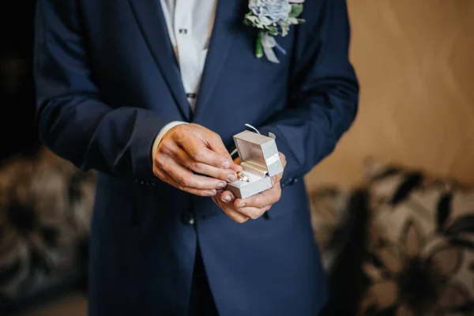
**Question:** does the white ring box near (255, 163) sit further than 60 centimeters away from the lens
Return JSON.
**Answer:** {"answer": true}

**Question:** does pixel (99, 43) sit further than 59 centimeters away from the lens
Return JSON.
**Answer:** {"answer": true}

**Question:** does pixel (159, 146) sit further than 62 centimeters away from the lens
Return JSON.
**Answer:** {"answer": true}

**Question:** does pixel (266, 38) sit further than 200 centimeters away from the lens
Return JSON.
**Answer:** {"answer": false}

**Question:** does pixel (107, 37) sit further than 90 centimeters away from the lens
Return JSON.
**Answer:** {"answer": true}

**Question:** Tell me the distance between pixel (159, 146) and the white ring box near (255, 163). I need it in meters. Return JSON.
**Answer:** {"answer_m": 0.145}

